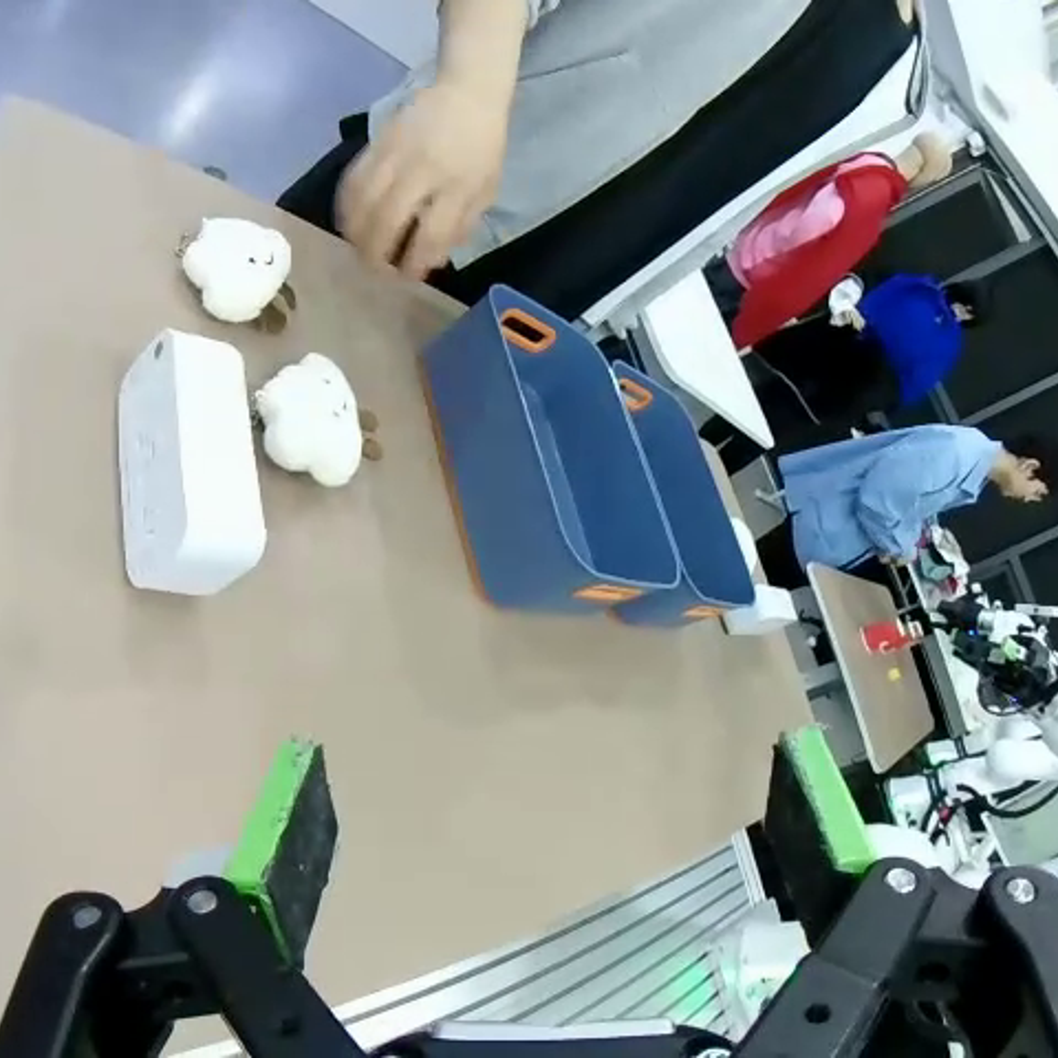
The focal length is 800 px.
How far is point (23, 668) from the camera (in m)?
0.315
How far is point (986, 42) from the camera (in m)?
3.803
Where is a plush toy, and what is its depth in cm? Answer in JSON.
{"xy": [318, 435], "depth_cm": 48.9}
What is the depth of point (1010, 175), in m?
4.339
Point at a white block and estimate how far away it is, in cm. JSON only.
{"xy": [190, 490], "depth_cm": 35.4}
